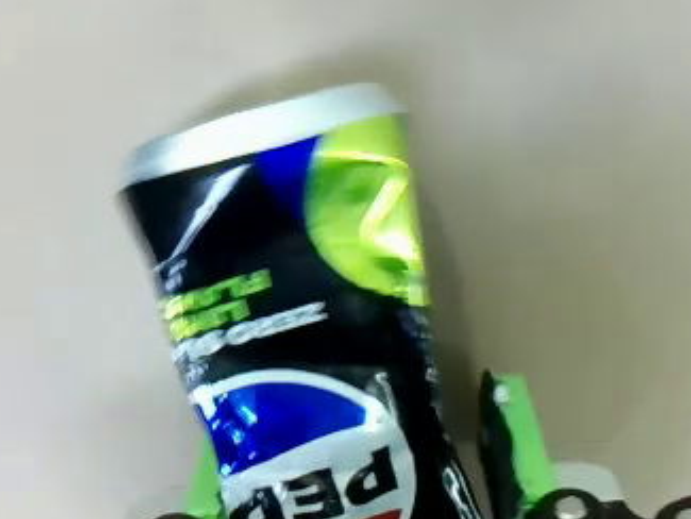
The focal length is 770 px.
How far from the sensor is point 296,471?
118mm

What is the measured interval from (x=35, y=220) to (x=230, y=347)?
0.07m

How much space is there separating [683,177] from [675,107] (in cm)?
1.5

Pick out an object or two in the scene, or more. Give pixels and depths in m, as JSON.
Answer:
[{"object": "pale worktop", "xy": [681, 109], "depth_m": 0.145}, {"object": "dark can", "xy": [300, 415], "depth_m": 0.118}]

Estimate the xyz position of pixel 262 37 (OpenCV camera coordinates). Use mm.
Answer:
(-17, -45, 151)

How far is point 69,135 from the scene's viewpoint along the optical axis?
0.526ft

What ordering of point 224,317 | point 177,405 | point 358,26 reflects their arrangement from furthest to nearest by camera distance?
point 177,405 → point 358,26 → point 224,317

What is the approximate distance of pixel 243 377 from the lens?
11.8 centimetres

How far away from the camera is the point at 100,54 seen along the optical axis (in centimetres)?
15.6

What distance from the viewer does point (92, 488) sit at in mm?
179

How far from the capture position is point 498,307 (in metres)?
0.16

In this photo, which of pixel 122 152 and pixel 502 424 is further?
pixel 122 152

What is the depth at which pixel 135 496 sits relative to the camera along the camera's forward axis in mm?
178

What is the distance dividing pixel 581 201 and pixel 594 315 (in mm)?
25

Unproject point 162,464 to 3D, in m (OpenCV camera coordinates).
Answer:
(-0.043, 0.049, 0.175)

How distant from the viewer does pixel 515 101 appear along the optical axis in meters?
0.15

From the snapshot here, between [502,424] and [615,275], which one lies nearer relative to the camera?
[502,424]
